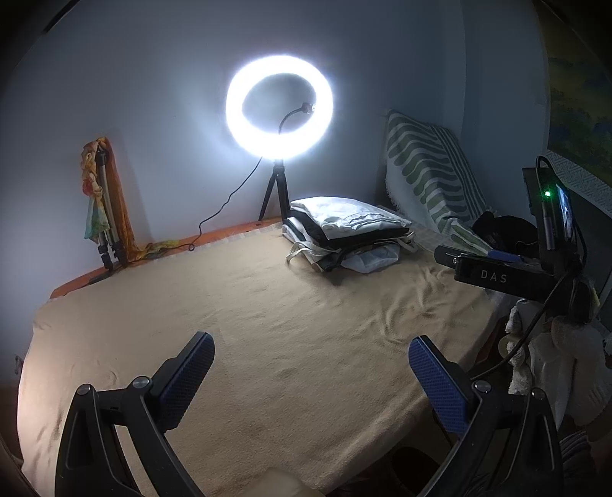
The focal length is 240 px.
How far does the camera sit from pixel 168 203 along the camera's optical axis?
552 mm

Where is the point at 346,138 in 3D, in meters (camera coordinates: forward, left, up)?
(0.764, -0.135, 0.458)

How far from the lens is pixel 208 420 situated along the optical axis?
0.223 metres

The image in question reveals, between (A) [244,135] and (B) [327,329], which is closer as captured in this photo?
(B) [327,329]

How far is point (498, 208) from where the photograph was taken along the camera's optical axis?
1078 millimetres

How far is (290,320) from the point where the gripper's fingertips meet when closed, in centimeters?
25.5

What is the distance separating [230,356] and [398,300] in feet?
1.019

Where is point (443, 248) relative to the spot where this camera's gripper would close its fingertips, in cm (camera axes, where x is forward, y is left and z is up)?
(8.6, -13.9, 5.2)

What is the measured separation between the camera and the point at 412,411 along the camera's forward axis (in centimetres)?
24.0

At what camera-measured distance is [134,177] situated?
0.460 metres

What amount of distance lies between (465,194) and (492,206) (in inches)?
17.31

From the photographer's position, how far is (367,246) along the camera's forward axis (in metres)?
0.517

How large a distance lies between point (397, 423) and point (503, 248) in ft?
2.414

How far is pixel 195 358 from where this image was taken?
3.58 inches

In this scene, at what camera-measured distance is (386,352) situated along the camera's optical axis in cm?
32.6

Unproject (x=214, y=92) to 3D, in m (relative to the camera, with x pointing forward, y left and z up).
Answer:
(0.459, 0.248, 0.448)

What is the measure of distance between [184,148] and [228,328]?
0.473 meters

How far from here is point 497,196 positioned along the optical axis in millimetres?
1056

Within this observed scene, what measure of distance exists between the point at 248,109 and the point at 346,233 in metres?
0.405

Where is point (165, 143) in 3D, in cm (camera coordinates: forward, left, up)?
(46.7, 36.8, 30.9)

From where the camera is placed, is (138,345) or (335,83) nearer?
(138,345)

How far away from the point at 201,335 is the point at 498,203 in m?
1.598

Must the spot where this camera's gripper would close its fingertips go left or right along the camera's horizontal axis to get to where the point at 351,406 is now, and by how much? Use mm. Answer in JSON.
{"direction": "right", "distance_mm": 53}

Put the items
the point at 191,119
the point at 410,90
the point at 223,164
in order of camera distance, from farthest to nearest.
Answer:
the point at 410,90 → the point at 223,164 → the point at 191,119

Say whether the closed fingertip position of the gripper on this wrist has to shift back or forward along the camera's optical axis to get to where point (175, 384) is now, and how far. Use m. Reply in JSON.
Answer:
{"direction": "back", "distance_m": 0.059}

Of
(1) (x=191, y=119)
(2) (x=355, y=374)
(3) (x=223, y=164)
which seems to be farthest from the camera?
(3) (x=223, y=164)

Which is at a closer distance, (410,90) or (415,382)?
(415,382)
